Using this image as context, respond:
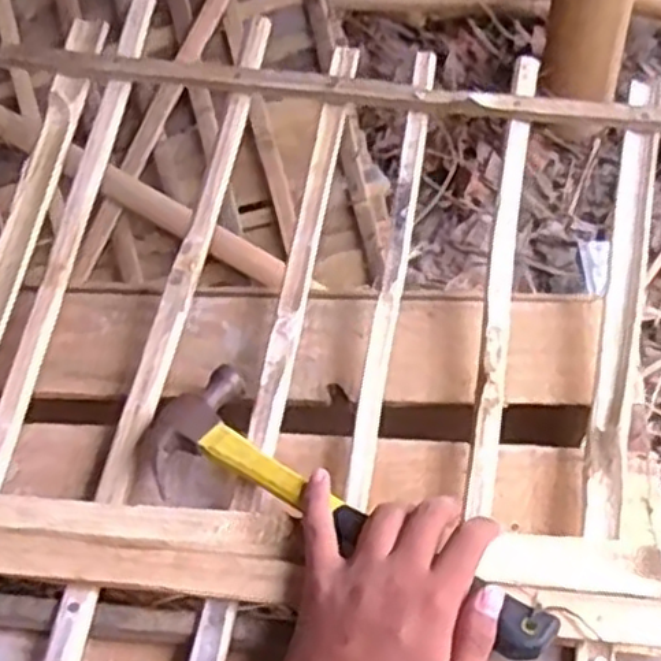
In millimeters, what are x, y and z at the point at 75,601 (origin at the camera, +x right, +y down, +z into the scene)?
(-147, 158, 506)

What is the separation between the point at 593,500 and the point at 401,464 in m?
0.121

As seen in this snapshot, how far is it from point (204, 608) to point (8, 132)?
666mm

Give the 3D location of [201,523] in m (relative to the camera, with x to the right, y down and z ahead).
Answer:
(-0.077, 0.117, 0.527)

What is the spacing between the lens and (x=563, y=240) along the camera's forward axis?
114.5cm

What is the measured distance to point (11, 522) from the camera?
53.3 cm

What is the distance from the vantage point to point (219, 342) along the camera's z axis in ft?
2.118

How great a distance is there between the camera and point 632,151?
0.656 meters

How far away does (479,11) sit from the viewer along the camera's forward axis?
1.365 metres

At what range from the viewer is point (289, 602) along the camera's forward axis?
48.8 cm

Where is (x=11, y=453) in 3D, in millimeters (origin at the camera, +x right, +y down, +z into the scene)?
(-203, 81, 577)

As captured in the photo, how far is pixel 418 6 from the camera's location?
4.562ft

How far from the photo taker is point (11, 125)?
998 millimetres

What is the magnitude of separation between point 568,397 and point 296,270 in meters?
0.205

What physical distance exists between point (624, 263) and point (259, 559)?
1.017 feet

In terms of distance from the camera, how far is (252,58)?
0.748 meters

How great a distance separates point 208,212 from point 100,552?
10.35 inches
